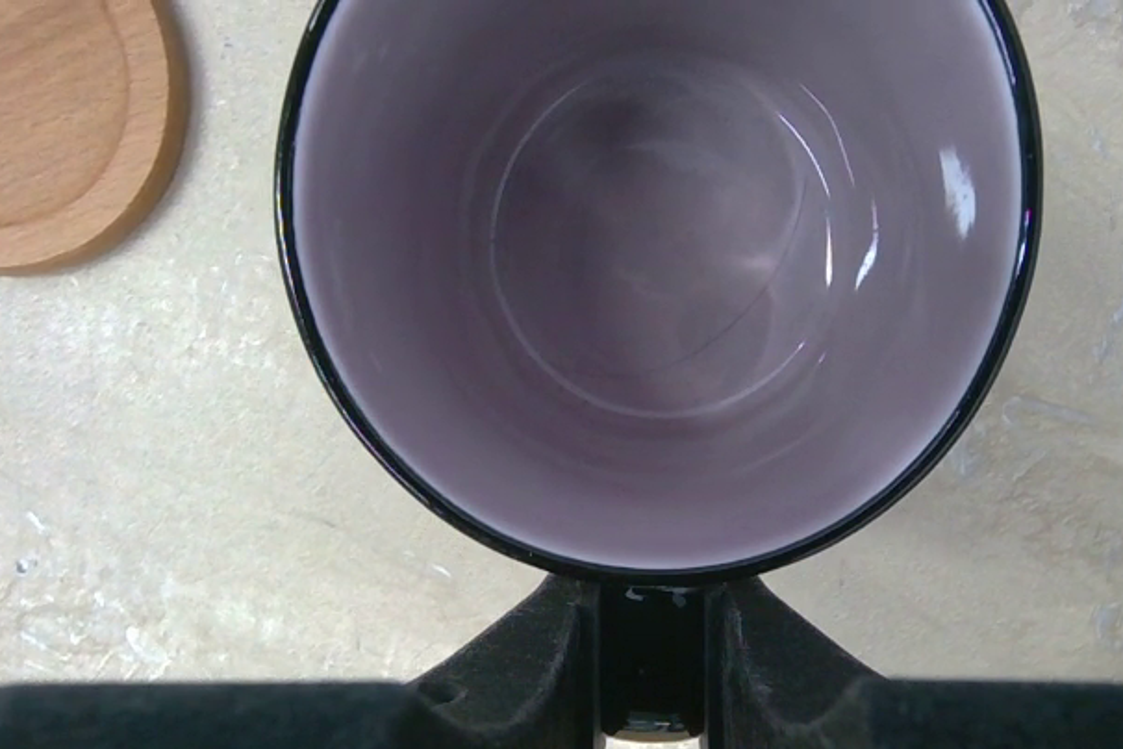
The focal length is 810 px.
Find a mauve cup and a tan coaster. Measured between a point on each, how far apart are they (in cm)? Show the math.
Mauve cup: pixel (660, 214), depth ≈ 16.1 cm
Tan coaster: pixel (21, 91), depth ≈ 18.4 cm
Offset across the image ≈ 15.2 cm
Depth offset = 18.4 - 16.1 = 2.3 cm
Distance = sqrt(offset across the image^2 + depth offset^2) = sqrt(15.2^2 + 2.3^2) = 15.4 cm
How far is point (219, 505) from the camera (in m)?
0.207
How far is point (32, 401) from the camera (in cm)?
20.0
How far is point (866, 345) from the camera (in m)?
0.127
